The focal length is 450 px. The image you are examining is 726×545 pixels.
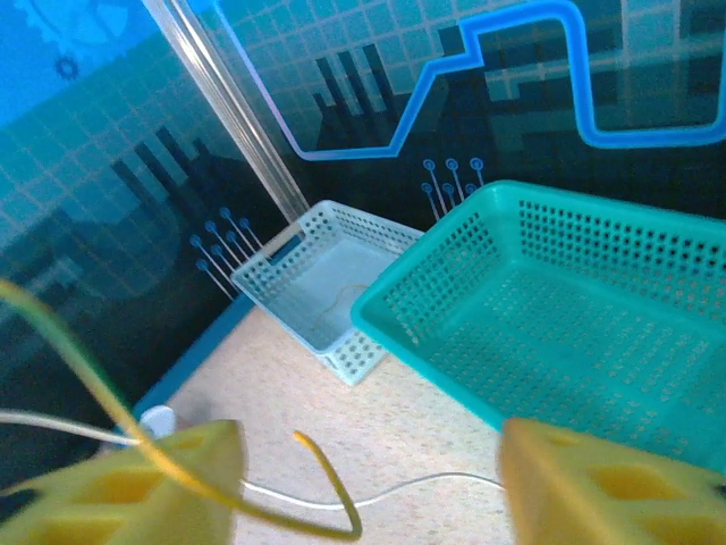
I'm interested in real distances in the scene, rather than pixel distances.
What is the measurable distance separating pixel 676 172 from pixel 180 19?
2.251 ft

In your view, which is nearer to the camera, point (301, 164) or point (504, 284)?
point (504, 284)

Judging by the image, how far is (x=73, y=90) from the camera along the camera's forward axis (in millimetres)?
595

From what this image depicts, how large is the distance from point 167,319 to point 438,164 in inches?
19.88

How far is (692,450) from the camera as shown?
0.35 meters

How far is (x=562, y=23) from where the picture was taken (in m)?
0.40

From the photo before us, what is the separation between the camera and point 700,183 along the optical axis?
0.42 meters

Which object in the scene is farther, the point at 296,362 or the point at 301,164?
the point at 301,164

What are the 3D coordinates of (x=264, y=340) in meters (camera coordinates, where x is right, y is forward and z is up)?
(-0.155, 0.690, -0.098)

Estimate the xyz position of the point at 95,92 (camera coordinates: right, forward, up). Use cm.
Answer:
(-37.6, 61.5, 25.8)

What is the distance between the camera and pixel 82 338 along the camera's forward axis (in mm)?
651

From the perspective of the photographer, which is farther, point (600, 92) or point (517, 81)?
point (517, 81)

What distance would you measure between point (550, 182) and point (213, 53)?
0.55 meters

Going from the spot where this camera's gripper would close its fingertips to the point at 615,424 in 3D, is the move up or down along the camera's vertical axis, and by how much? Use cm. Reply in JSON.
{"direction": "down", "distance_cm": 9.6}

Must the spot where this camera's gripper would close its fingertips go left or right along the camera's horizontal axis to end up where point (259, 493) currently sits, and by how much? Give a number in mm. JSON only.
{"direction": "left", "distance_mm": 120}

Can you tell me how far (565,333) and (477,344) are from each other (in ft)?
0.31

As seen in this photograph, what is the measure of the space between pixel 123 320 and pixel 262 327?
8.48 inches

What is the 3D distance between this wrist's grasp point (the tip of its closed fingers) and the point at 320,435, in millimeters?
456

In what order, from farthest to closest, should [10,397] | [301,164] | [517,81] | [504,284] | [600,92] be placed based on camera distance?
[301,164] > [10,397] > [504,284] > [517,81] > [600,92]

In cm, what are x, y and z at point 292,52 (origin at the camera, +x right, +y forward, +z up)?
(-10.0, 61.1, 31.0)

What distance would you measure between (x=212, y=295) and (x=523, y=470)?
30.55 inches

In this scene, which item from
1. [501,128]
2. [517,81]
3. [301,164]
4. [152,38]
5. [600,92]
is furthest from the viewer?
[301,164]

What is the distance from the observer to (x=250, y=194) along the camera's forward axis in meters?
0.82

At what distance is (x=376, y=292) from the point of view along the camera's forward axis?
1.629 ft

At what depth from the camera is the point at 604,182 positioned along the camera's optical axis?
48.2 centimetres

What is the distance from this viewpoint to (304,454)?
509 millimetres

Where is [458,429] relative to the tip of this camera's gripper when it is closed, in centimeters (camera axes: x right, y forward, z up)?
(9.5, 36.0, -12.1)
